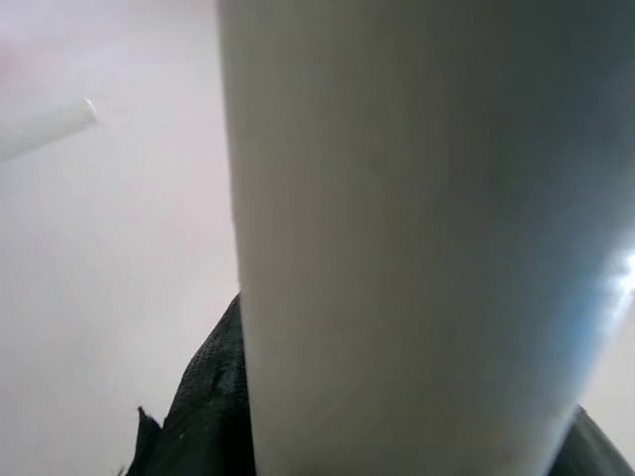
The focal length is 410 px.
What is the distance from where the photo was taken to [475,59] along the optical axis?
5.6cm

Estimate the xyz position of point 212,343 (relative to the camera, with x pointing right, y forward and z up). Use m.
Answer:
(-0.019, 0.071, -0.019)

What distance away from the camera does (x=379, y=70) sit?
61 mm

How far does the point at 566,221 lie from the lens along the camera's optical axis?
0.061 m

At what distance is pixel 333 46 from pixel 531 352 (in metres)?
0.060

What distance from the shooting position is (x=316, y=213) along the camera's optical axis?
68 mm

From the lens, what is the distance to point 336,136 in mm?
64

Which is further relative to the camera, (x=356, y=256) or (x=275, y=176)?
(x=275, y=176)

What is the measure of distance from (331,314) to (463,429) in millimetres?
26

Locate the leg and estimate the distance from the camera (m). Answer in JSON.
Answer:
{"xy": [417, 239], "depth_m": 0.058}

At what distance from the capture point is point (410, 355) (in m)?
0.059

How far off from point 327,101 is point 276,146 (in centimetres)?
3.4

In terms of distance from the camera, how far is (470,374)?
59 mm

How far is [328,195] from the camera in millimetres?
65

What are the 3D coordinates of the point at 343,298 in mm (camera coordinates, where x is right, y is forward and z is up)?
(3, 61, -10)

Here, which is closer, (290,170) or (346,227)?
(346,227)

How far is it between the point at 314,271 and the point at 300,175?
2.5 centimetres
